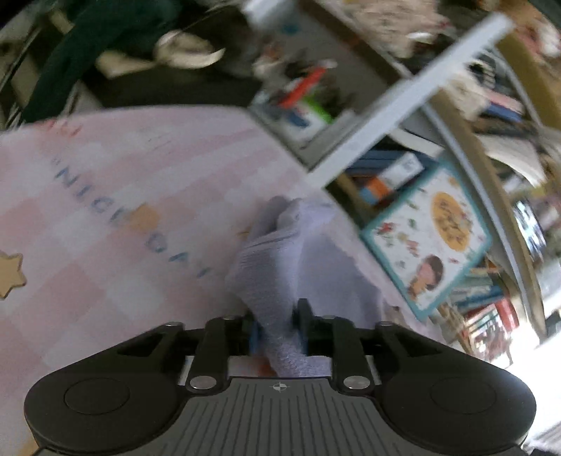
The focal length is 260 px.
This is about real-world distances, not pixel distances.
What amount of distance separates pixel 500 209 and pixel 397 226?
32.9 cm

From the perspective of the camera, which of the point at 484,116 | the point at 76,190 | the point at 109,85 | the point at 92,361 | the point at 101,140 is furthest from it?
the point at 484,116

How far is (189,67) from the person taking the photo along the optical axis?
298 millimetres

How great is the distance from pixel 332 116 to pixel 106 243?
60.2 cm

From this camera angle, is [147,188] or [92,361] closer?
[92,361]

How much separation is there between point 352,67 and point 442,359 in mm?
803

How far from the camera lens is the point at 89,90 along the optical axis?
0.208 metres

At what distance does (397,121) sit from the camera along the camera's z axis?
422 millimetres

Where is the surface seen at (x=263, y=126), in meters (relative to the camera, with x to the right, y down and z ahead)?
(-0.036, -0.231, 0.487)

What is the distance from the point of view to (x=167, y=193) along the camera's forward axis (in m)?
0.193

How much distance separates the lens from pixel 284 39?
2.065ft

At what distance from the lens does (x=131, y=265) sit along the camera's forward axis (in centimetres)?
13.7

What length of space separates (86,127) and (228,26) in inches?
12.44

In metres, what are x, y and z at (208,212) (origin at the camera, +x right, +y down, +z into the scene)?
(-0.062, -0.026, 0.217)

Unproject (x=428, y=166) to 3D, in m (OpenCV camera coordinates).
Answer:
(0.326, -0.168, 0.499)

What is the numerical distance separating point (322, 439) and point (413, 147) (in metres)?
0.561

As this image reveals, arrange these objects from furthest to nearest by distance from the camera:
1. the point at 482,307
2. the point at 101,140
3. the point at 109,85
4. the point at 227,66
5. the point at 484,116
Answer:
the point at 482,307, the point at 484,116, the point at 227,66, the point at 109,85, the point at 101,140

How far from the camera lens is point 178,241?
0.175 m

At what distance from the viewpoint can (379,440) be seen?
39mm

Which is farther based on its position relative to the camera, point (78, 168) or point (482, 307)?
point (482, 307)

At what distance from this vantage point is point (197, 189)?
8.82 inches

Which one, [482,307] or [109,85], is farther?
[482,307]

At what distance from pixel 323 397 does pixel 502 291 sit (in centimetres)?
89.2
